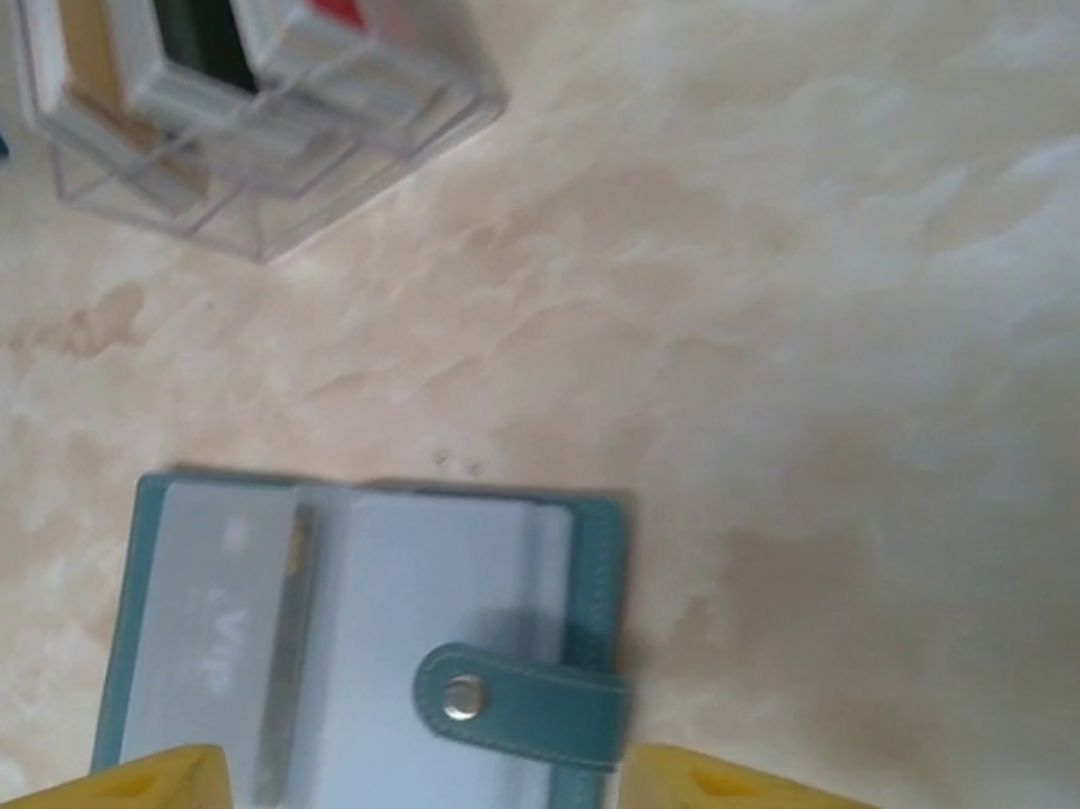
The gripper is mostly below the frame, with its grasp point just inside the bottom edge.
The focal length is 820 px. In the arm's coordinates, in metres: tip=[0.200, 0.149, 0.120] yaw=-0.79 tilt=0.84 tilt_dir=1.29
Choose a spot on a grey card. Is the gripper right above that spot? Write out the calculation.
Grey card: at (203, 654)
Going straight down, the gripper lands at: (650, 733)
Offset right in the image ≈ -0.127 m
Offset up in the image ≈ 0.020 m
Image right, in the arm's axes = (cos(yaw), sin(yaw)) = (cos(-0.79), sin(-0.79)) = (0.704, -0.710)
Image up, in the arm's axes = (-sin(yaw), cos(yaw)) = (0.710, 0.704)
Move = offset right × image right + offset up × image up = -0.127 × (0.704, -0.710) + 0.020 × (0.710, 0.704) = (-0.075, 0.104) m
New position = tip + move = (0.200, 0.149) + (-0.075, 0.104) = (0.125, 0.253) m
Distance to move = √((-0.075)² + 0.104²) = 0.128 m
Lined up (within 0.02 m)? 0.128 ≥ 0.02, so no
